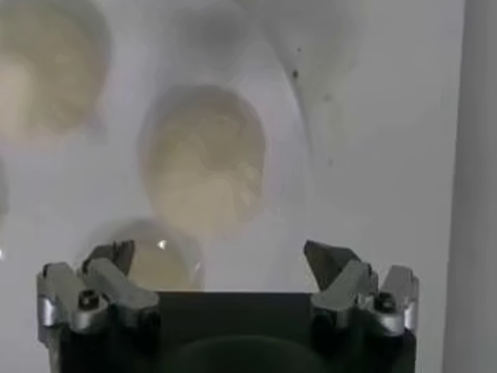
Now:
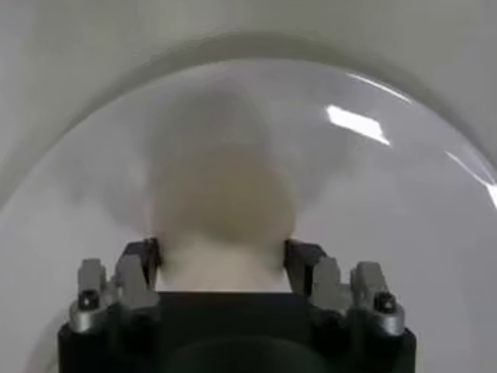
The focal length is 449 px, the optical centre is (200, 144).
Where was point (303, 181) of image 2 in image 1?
[114, 46]
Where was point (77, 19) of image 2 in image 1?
out of view
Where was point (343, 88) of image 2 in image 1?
out of view
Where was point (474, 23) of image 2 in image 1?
out of view
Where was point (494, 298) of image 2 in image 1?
[270, 167]
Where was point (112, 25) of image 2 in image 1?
out of view
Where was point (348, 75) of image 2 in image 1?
out of view
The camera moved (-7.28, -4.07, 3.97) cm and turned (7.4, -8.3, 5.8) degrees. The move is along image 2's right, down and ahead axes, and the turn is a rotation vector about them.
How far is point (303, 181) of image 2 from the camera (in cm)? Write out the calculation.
Same point in image 1: (114, 46)
Lens distortion: small
With the camera's turn undone = (114, 46) rotated by (-7.4, 8.3, -5.8) degrees = (175, 112)
Shift in x = 175 - 303 = -128 px
Pixels from centre = 175 - 200 = -25 px
Depth = (focal length * move right - pixels from centre * move ahead) / shift = (449 * (-7.28) - (-25) * 3.97) / (-128) = (-3268.72 - (-99.25)) / (-128) = -3169.47 / (-128) = 24.8 cm
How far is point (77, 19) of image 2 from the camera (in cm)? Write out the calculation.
Same point in image 1: out of view, so can't triangulate
Depth ≈ 25.4 cm
